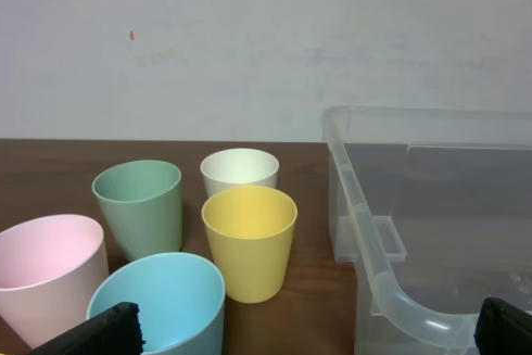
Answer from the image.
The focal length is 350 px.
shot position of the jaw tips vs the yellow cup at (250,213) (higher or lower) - Lower
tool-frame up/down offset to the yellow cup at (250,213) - 89 millimetres down
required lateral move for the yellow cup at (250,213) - Left
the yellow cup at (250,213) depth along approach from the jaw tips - 217 millimetres
